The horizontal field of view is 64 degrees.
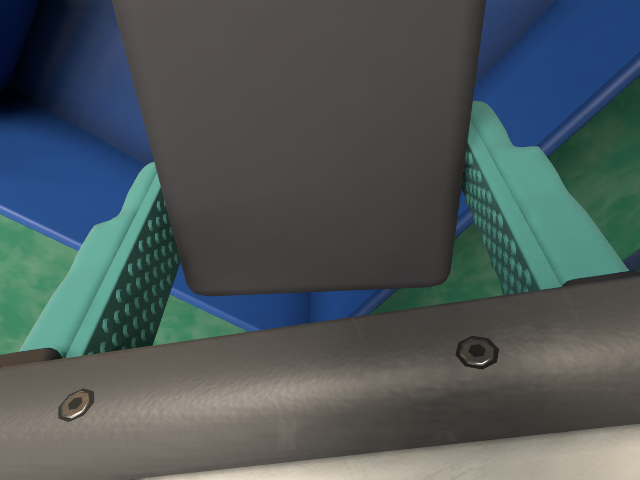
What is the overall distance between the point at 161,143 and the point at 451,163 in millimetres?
66

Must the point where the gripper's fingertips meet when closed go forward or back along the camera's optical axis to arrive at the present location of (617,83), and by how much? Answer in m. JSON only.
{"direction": "forward", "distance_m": 0.163}

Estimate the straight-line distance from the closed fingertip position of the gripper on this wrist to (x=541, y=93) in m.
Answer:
0.288

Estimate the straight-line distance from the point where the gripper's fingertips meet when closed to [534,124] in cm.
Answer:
26.7

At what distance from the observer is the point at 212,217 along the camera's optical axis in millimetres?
127

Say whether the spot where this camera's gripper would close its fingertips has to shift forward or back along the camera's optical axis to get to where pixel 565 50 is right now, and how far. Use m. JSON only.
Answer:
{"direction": "forward", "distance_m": 0.223}

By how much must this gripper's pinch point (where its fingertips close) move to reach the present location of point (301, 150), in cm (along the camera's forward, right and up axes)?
(-3.5, -0.2, -0.3)

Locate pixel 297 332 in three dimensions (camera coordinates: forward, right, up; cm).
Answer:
(6.7, -0.3, -1.2)

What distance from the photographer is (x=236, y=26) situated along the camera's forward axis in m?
0.100

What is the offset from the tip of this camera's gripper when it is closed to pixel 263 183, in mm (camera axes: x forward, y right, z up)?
(-30, -12, -9)

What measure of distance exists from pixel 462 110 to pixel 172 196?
70mm

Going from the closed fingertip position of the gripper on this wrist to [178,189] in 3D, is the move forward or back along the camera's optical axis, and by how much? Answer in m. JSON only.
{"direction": "back", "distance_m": 0.029}

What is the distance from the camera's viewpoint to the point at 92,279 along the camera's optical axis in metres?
0.108

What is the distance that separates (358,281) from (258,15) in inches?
2.81

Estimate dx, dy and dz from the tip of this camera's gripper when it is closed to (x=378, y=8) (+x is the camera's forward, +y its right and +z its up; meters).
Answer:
(-0.052, 0.013, 0.022)

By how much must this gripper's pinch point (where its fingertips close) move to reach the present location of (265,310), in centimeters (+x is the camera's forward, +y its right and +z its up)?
(33.1, -5.0, -8.9)

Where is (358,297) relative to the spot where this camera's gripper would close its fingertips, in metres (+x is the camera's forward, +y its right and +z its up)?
(0.302, 0.036, -0.074)

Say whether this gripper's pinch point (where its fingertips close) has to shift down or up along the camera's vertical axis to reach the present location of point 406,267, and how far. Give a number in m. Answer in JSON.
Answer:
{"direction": "down", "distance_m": 0.030}

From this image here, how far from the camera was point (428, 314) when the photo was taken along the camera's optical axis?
0.214 feet

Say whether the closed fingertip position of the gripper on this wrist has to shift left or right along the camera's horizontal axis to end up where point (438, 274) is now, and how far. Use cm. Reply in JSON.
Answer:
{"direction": "right", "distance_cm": 3.4}
